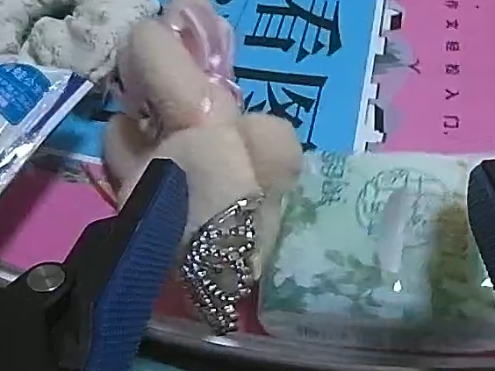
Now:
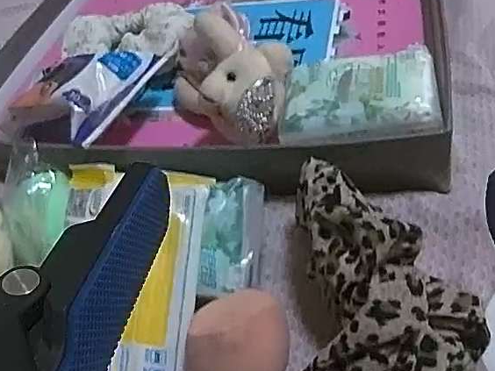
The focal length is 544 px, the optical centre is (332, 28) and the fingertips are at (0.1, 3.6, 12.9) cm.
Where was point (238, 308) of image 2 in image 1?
out of view
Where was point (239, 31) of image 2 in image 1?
[208, 62]
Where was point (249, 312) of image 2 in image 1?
out of view
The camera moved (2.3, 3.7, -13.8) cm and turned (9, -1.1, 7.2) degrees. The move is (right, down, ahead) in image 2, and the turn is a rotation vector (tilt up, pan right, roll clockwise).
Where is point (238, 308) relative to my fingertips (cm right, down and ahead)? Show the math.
Match in image 1: out of view, so can't triangulate
Depth ≈ 17.6 cm
Right of the camera ≈ -3.4 cm
Down from the camera ≈ 10.1 cm
Offset = (right, down, depth) - fingertips = (-3.4, 10.1, 17.6) - (0.1, 3.6, 12.9) = (-3.5, 6.5, 4.7) cm
Between the fingers? no
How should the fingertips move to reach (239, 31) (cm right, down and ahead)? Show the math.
Match in image 1: (208, 62)
Lens distortion: small
Without the rotation = (208, 62) rotated by (-9, 1.1, -7.2) degrees = (227, 164)
Parallax in y = 164 - 31 = 133 px
Pixels from centre = 164 - 28 = 136 px
Depth = (focal length * move down - pixels from centre * move ahead) / parallax = (544 * 3.7 - 136 * (-13.8)) / 133 = (2012.8 - (-1876.8)) / 133 = 3889.6 / 133 = 29.2 cm
Right of the camera = (x - centre x) * depth / focal length = (239 - 332) * 29.2 / 544 = -5.0 cm
Down from the camera = (y - centre y) * depth / focal length = (31 - 28) * 29.2 / 544 = 0.2 cm
Offset = (right, down, depth) - fingertips = (-5.0, 0.2, 29.2) - (0.1, 3.6, 12.9) = (-5.1, -3.4, 16.3) cm
Between the fingers? no
